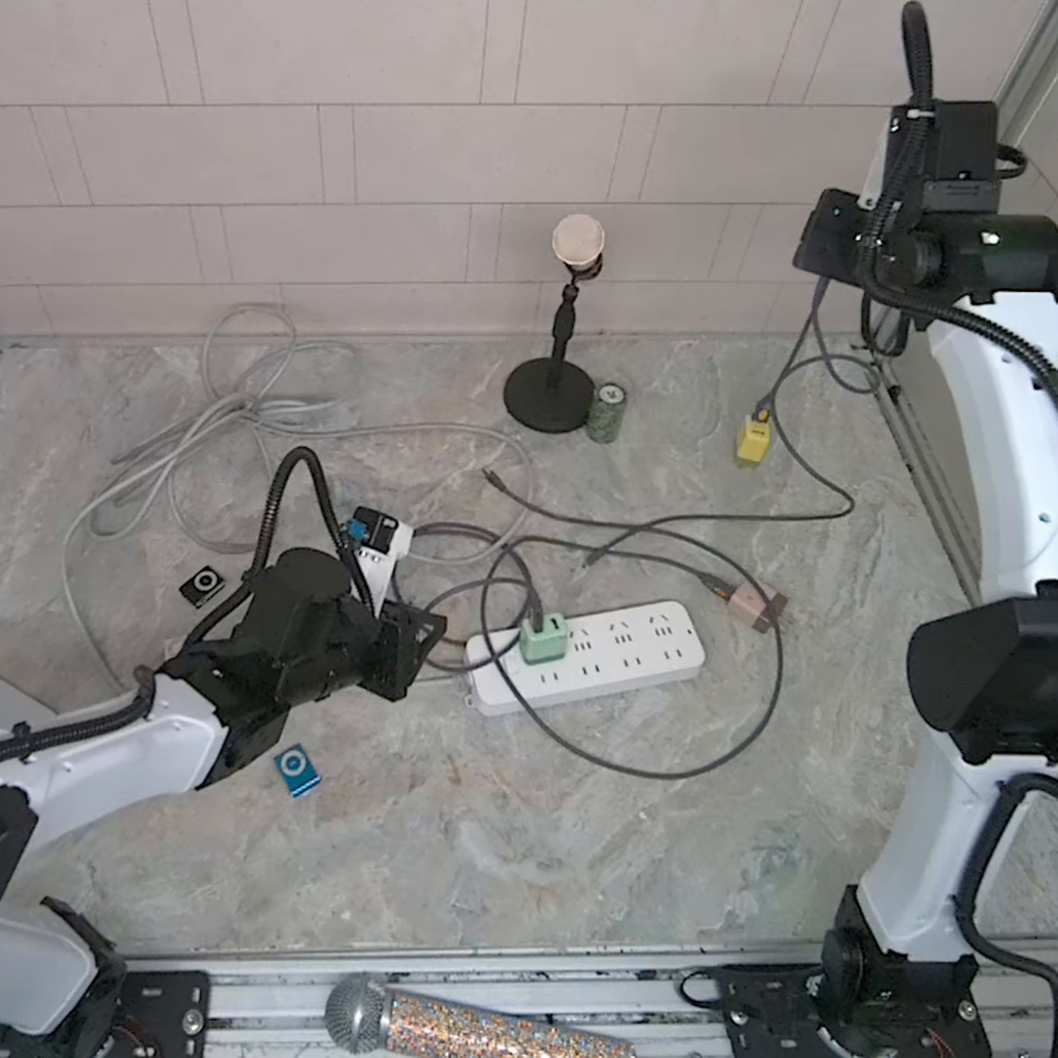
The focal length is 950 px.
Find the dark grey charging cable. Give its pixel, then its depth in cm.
(637, 538), 102.2 cm
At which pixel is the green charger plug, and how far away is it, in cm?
(544, 643), 88.0 cm
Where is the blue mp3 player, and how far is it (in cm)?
(297, 770), 85.4 cm
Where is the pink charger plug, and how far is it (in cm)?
(758, 609), 94.6 cm
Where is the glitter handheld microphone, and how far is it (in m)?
(361, 1016), 0.701 m
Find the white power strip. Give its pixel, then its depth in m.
(642, 647), 0.918 m
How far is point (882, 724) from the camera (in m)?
0.894
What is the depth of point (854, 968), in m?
0.658
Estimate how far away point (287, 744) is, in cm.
88.2
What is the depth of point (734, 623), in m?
0.960
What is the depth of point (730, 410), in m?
1.143
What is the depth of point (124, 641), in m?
0.946
